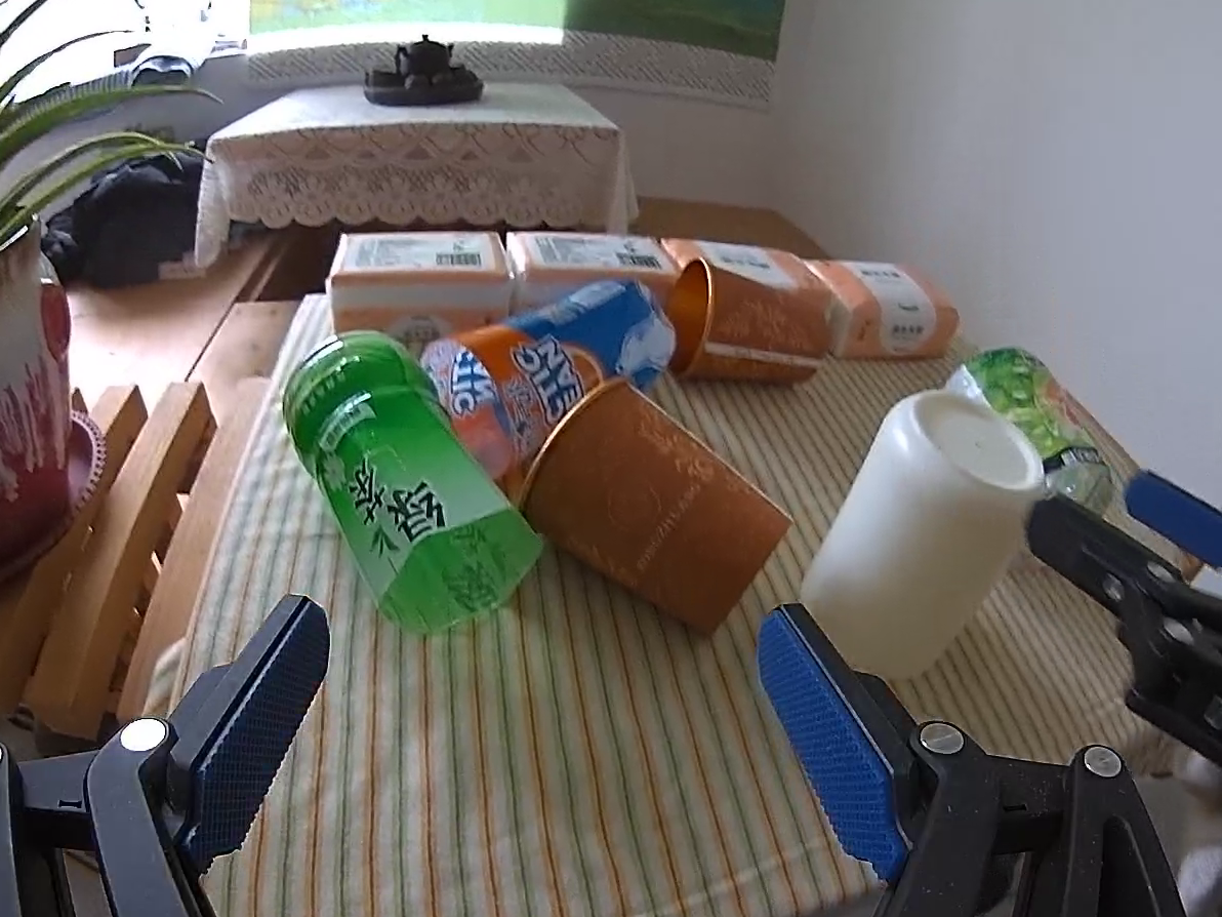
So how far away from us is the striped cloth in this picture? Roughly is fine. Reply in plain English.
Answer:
The range from the camera to the striped cloth is 7 inches.
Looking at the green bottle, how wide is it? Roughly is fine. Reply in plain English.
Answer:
Side to side, the width of the green bottle is about 2 inches.
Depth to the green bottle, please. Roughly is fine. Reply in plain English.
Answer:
The green bottle sits 8 inches from the camera.
